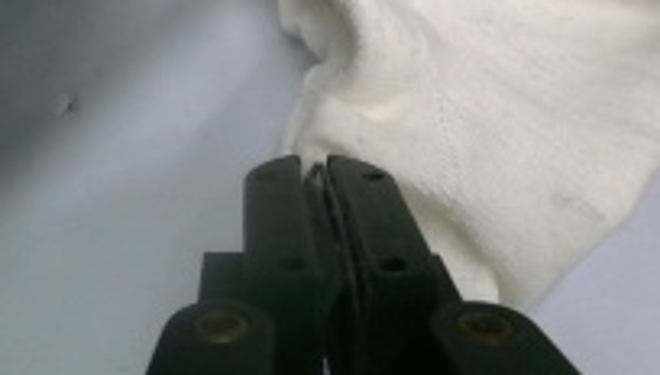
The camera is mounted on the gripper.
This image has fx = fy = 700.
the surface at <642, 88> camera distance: 117 mm.
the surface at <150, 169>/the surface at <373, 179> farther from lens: The surface at <150, 169>.
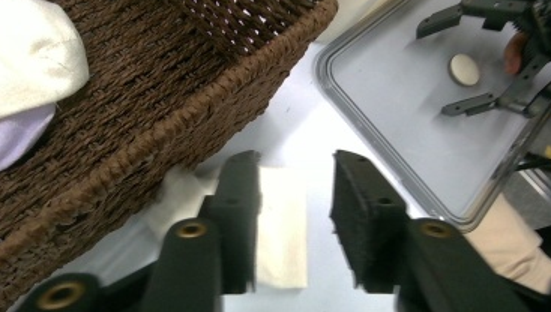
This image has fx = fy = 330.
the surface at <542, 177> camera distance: 1377 mm.
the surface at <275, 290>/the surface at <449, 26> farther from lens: The surface at <449, 26>.
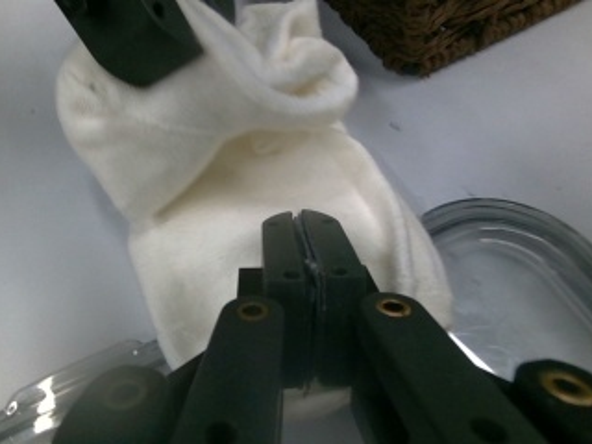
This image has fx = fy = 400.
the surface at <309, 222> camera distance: 91 mm.
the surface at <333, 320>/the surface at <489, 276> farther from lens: The surface at <489, 276>.
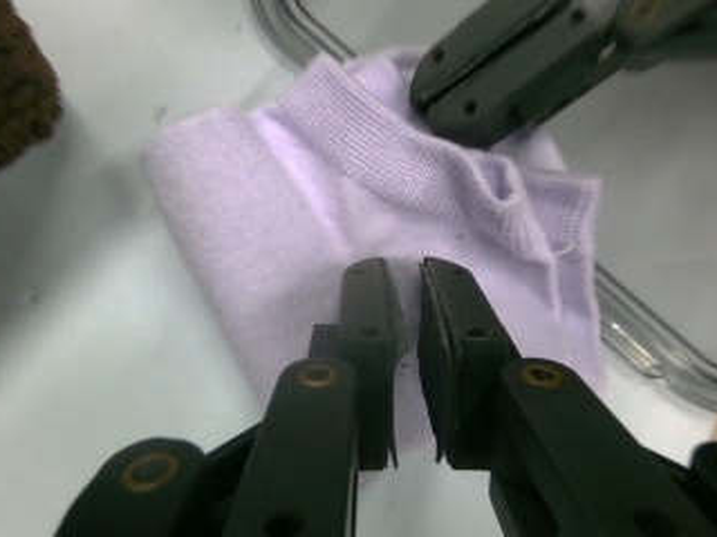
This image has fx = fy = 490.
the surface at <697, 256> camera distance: 153 mm.
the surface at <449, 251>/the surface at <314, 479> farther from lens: The surface at <449, 251>.
